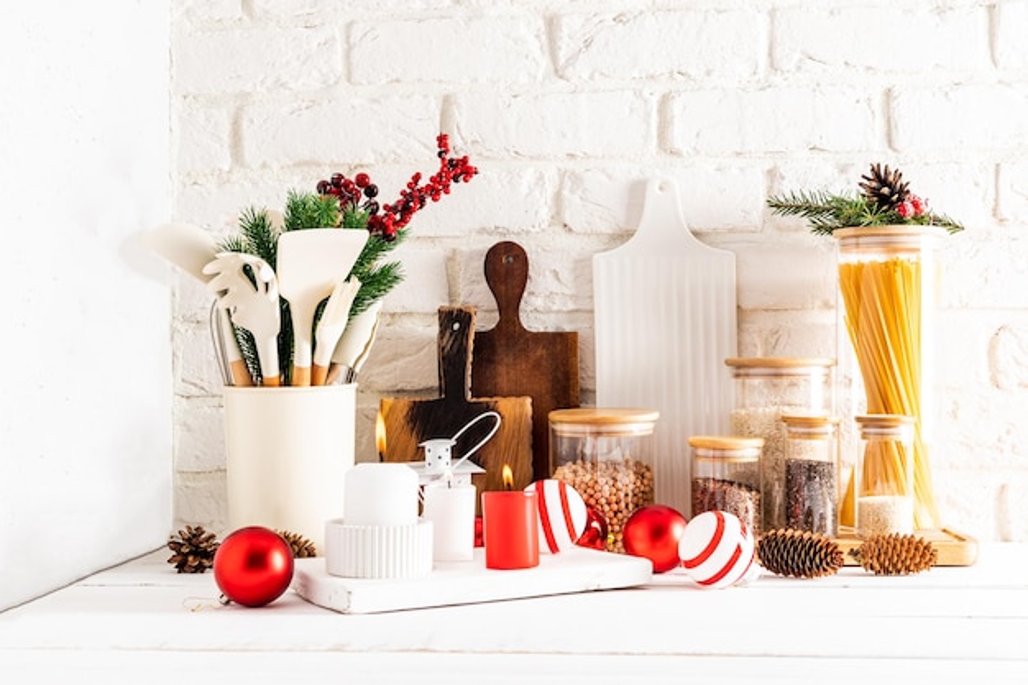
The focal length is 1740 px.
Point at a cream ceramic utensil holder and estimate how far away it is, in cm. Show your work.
Location: (288, 457)
Opposite edges: (281, 529), (296, 388)
Apparent size = sqrt((296 - 281)**2 + (529 - 388)**2) = 142 px
True size ~ 12.9 cm
Distance from the camera = focal length * true size / apparent size = 1740 * 12.9 / 142 = 158.1 cm
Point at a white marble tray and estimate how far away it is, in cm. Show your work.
Location: (470, 582)
Opposite edges: (296, 592), (651, 569)
Apparent size = sqrt((651 - 296)**2 + (592 - 569)**2) = 356 px
True size ~ 29.3 cm
Distance from the camera = focal length * true size / apparent size = 1740 * 29.3 / 356 = 143.2 cm
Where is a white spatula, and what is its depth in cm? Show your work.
Location: (192, 263)
Opposite edges: (169, 224), (250, 385)
Apparent size = sqrt((250 - 169)**2 + (385 - 224)**2) = 180 px
True size ~ 16.4 cm
Distance from the camera = focal length * true size / apparent size = 1740 * 16.4 / 180 = 158.5 cm
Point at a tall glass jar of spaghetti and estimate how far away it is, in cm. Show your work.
Location: (889, 340)
Opposite edges: (882, 229), (918, 528)
Apparent size = sqrt((918 - 882)**2 + (528 - 229)**2) = 301 px
True size ~ 28.3 cm
Distance from the camera = focal length * true size / apparent size = 1740 * 28.3 / 301 = 163.6 cm
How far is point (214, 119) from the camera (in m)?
1.800
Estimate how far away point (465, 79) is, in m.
1.783
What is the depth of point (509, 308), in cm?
175.4
